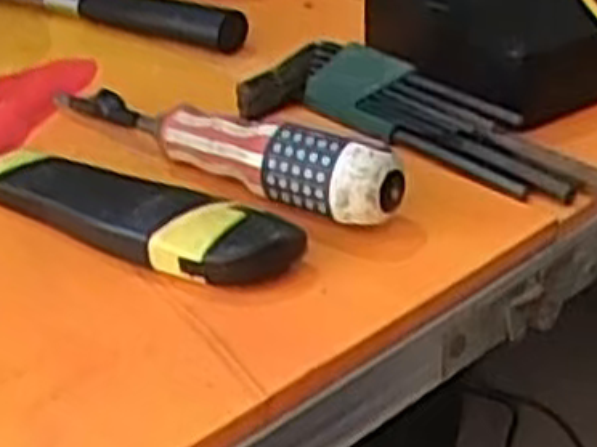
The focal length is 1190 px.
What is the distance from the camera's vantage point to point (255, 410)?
37.1 centimetres

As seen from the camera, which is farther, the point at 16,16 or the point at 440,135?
the point at 16,16

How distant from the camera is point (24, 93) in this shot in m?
0.568

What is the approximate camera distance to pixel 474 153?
1.619 feet

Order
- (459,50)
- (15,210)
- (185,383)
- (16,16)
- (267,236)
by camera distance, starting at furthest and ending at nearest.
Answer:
(16,16) → (459,50) → (15,210) → (267,236) → (185,383)

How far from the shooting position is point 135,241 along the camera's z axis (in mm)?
429

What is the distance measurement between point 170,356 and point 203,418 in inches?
1.37

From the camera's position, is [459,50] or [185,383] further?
[459,50]

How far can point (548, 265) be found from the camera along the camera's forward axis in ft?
1.514

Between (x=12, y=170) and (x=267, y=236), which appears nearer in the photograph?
(x=267, y=236)

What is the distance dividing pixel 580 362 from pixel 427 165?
0.737 m

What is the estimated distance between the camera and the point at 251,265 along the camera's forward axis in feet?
1.365

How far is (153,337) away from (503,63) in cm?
20.7

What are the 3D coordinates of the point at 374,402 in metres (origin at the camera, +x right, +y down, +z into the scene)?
(0.027, 0.064, 0.422)

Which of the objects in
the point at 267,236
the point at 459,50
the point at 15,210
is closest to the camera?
the point at 267,236

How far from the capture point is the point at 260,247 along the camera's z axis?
416 millimetres

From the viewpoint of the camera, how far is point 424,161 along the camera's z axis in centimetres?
49.9

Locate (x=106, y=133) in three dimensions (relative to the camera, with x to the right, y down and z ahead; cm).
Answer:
(-8.3, -3.9, 52.5)

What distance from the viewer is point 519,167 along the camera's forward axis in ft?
1.576

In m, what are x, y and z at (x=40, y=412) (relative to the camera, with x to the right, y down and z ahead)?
(-0.078, 0.058, 0.368)

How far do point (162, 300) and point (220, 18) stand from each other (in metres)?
0.210

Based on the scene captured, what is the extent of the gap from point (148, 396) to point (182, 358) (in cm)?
2.1

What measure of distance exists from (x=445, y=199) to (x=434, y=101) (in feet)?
0.193
